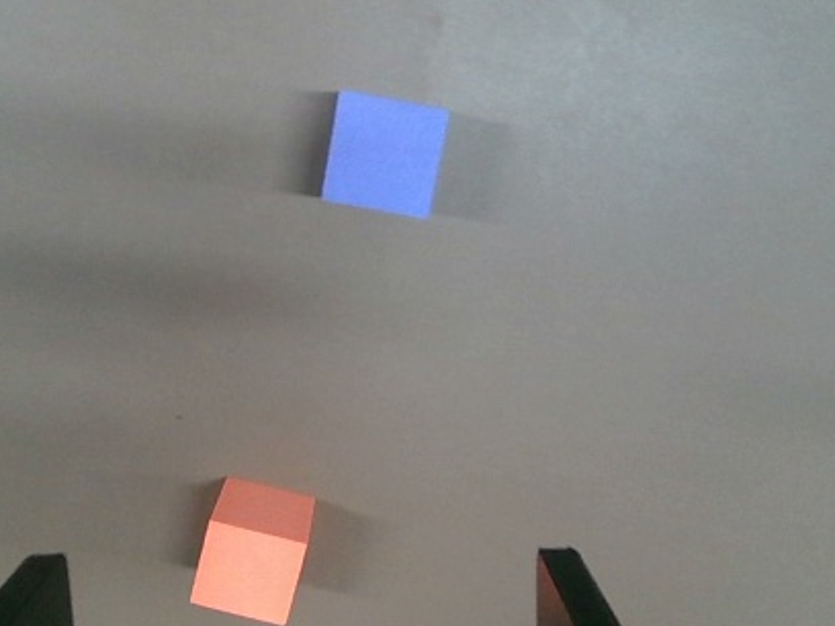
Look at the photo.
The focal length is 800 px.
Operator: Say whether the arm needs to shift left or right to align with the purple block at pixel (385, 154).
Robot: right
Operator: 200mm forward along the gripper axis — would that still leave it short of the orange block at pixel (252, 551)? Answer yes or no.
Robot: yes
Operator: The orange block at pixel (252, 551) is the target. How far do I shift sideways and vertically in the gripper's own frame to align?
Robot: left: 50mm / down: 143mm
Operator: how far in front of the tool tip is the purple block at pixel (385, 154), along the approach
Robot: approximately 274mm
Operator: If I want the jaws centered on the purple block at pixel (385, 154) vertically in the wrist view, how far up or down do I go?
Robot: up: 95mm
